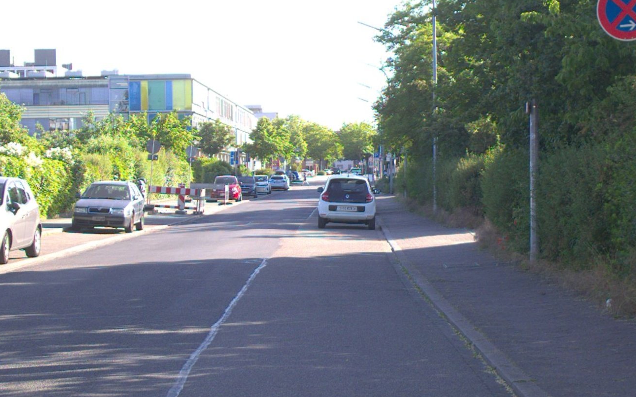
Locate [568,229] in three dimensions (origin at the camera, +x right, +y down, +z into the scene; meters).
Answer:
(3.37, 0.42, 22.56)

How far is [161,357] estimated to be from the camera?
13.4 meters

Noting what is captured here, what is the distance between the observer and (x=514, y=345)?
1414 cm

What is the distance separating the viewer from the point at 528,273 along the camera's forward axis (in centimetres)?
2231

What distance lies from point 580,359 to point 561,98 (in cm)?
1358

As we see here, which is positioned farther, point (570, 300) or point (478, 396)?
point (570, 300)

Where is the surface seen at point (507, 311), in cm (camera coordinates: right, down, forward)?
(194, 115, 1719)

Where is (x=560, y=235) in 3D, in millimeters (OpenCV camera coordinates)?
(3497, 532, 24274)

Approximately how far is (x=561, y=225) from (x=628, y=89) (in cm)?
293

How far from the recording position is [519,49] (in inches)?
1039

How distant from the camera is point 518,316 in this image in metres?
16.5

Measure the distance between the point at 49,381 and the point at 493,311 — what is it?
20.5 ft

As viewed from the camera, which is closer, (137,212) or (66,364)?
(66,364)

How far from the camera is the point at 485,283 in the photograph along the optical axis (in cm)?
2092

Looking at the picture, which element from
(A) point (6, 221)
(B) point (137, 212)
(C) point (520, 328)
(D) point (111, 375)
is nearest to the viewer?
(D) point (111, 375)

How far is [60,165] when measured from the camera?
53.2 m

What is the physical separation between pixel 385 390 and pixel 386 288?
9.32 m

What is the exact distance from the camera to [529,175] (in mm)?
27620

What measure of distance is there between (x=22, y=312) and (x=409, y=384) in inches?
278

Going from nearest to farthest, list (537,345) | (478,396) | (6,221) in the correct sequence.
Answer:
(478,396) < (537,345) < (6,221)

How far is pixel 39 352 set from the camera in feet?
45.2

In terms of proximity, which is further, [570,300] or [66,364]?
[570,300]

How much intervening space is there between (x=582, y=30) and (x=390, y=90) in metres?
40.7
